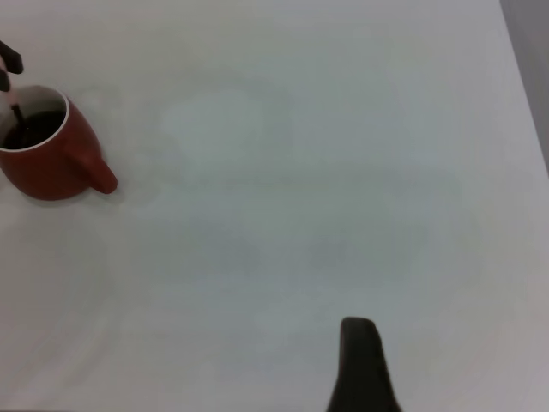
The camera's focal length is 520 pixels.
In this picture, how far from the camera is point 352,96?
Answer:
Maybe 0.630m.
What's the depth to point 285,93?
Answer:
Estimated at 0.633m.
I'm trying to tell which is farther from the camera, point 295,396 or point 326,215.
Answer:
Point 326,215 is the farther one.
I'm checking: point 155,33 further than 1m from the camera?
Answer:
No
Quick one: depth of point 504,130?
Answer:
That's 0.604m.
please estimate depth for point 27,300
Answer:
Somewhere near 0.502m.
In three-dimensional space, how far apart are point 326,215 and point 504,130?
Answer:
Close to 0.237m.
